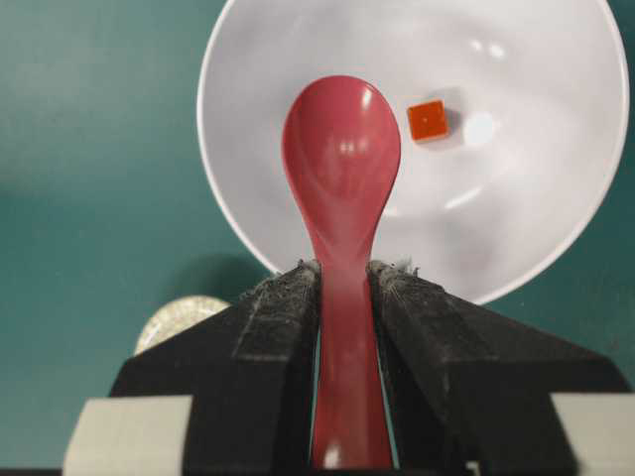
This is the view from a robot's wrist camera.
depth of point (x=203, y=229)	31.6 centimetres.
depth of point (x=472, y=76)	27.5 centimetres.
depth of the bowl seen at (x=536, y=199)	24.3 centimetres.
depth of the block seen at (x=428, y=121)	26.7 centimetres.
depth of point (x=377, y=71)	28.3 centimetres.
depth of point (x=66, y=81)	33.2 centimetres.
